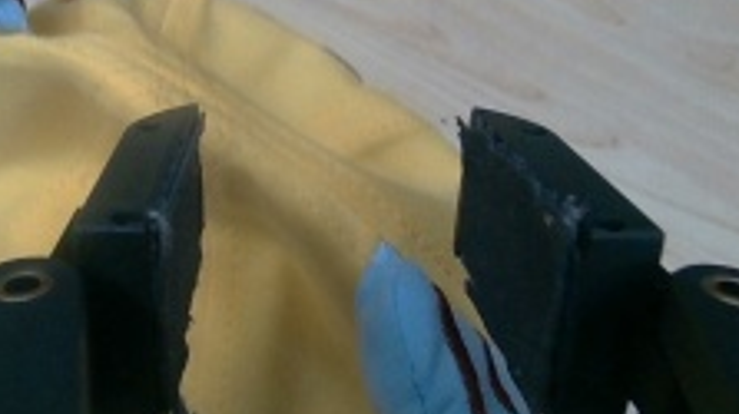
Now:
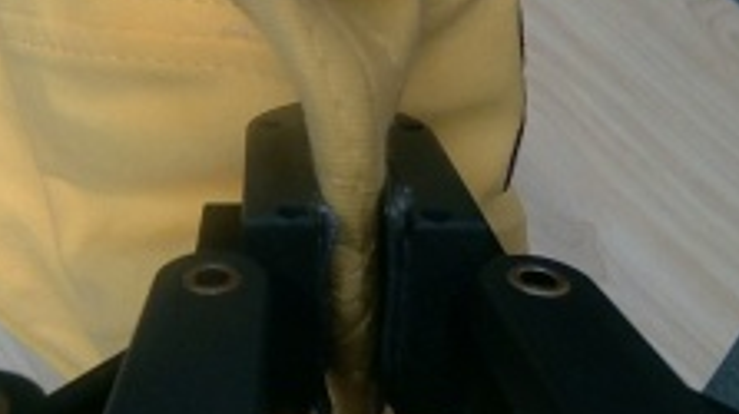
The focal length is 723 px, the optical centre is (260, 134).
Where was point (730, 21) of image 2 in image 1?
out of view
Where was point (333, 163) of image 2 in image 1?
moved
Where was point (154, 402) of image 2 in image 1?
on the gripper
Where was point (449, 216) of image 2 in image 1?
on the gripper
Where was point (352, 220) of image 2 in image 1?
moved
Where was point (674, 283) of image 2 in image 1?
out of view
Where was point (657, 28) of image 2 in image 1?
out of view
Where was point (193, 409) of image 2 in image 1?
on the gripper
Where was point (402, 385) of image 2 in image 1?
on the gripper
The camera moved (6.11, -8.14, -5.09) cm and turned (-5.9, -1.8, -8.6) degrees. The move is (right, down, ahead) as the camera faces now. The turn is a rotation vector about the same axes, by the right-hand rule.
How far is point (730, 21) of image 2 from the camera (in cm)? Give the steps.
Same point in image 1: out of view, so can't triangulate
Depth ≈ 40.2 cm
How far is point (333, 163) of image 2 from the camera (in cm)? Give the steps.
Same point in image 1: it moved, so can't triangulate
Depth ≈ 8.8 cm
